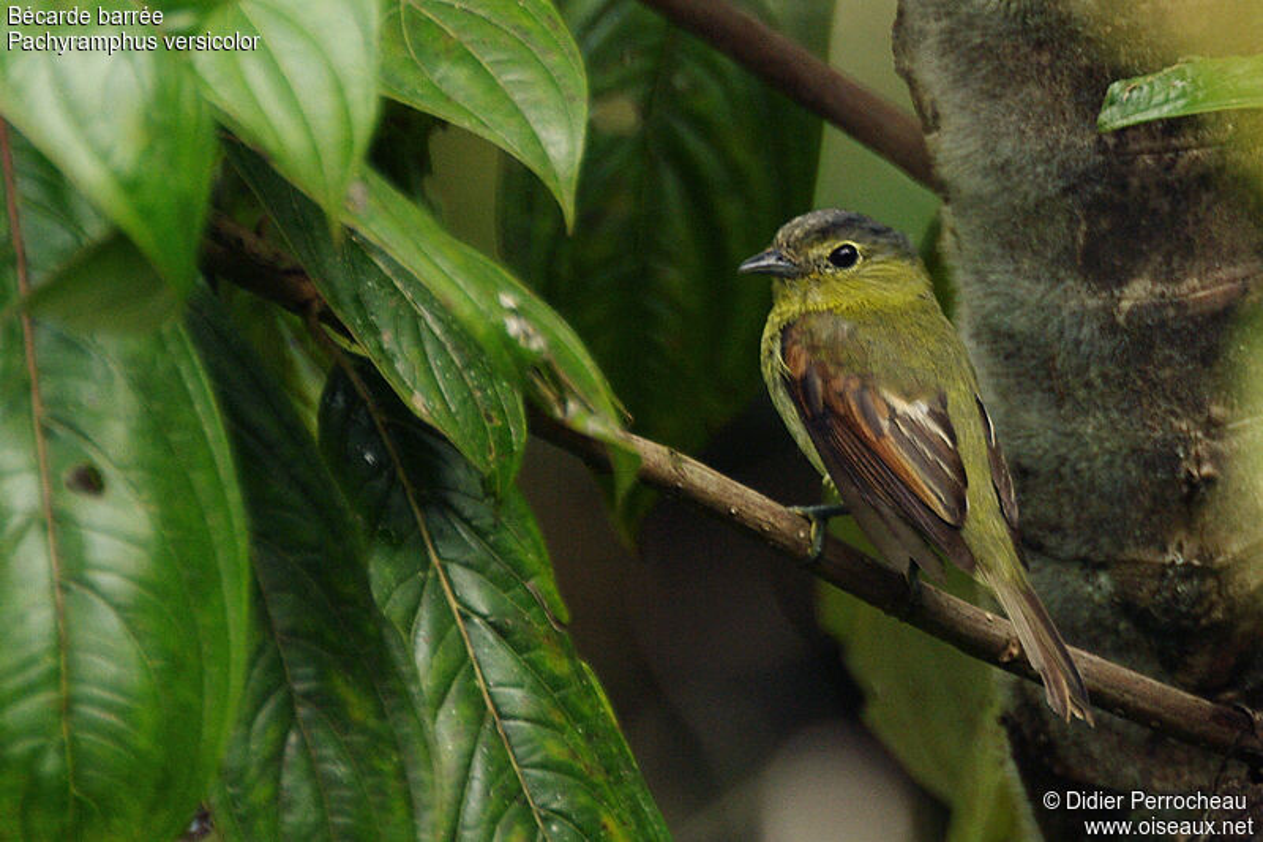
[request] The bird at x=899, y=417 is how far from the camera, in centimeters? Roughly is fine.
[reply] About 45cm
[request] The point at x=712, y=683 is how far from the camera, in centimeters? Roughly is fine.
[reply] About 68cm
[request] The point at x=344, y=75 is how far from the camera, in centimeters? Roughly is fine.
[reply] About 26cm
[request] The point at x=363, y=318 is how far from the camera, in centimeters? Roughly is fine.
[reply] About 32cm
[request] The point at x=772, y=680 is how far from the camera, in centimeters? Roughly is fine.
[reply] About 67cm
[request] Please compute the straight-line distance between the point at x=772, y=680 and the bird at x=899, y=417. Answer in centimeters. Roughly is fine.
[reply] About 24cm
